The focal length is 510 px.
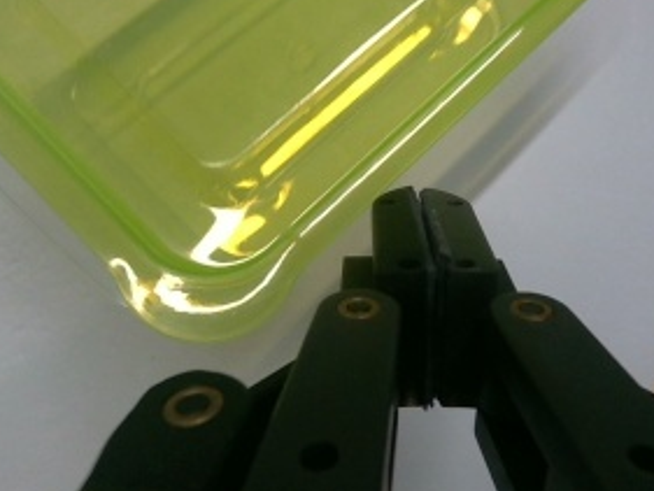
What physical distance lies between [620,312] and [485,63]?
0.306 feet

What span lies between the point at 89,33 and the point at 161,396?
14.0 cm

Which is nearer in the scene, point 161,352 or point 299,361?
point 299,361

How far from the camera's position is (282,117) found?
0.160m

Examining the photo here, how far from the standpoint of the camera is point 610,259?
0.502ft

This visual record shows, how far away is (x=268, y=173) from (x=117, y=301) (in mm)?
55

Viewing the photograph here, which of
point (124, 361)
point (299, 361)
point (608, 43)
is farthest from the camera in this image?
point (608, 43)

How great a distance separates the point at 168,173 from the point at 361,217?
0.058 metres

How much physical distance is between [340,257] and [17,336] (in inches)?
3.43

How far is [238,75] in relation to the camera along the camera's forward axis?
163mm

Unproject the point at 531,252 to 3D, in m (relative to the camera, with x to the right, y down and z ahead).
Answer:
(0.064, 0.002, 0.152)

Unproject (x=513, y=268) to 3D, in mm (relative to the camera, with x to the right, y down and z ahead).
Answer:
(57, 7, 151)

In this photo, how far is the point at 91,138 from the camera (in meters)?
0.155

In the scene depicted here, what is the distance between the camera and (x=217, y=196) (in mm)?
154

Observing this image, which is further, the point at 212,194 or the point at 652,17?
the point at 652,17

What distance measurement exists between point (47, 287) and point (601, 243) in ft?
0.537

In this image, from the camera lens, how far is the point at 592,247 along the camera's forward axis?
154 mm

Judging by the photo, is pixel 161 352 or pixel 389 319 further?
pixel 161 352

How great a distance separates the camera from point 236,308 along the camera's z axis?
0.473ft

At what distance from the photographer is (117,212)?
0.494ft

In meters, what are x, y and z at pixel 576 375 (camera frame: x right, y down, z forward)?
(0.030, 0.016, 0.059)

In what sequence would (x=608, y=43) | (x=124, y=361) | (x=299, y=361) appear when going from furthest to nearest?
(x=608, y=43) > (x=124, y=361) > (x=299, y=361)

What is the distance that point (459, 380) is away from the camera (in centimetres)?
8.3
